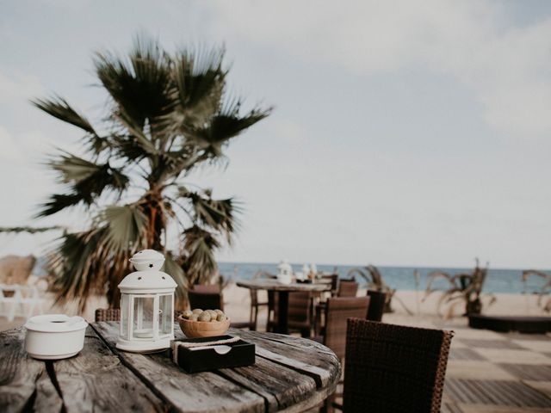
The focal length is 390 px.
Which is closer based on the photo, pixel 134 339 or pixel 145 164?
pixel 134 339

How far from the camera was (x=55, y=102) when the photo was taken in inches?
151

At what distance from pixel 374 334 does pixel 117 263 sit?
9.70ft

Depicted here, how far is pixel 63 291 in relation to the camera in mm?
3650

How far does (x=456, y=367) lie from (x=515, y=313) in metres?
7.03

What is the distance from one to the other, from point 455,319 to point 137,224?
6615 millimetres

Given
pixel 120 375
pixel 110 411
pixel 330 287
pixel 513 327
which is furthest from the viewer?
pixel 513 327

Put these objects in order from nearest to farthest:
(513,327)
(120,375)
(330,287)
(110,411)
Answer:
(110,411) < (120,375) < (330,287) < (513,327)

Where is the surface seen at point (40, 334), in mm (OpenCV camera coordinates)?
(-664, 360, 1105)

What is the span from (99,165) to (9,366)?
3.28 meters

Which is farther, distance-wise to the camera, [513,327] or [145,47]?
[513,327]

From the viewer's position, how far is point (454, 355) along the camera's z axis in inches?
181

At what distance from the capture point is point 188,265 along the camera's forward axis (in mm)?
4633

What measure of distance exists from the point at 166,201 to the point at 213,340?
11.1ft

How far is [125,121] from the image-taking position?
13.1 ft

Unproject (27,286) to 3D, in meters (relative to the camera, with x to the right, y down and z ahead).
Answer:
(-4.42, 1.42, 7.01)

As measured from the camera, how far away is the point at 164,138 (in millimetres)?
4316

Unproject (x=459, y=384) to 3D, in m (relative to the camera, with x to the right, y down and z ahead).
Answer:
(1.64, 1.58, 3.49)

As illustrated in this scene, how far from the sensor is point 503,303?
42.2 ft

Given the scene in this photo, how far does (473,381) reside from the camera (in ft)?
11.8

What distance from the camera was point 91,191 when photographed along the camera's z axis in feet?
13.5

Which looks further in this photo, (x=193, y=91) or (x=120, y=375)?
(x=193, y=91)

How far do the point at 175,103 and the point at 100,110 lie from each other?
0.93 m
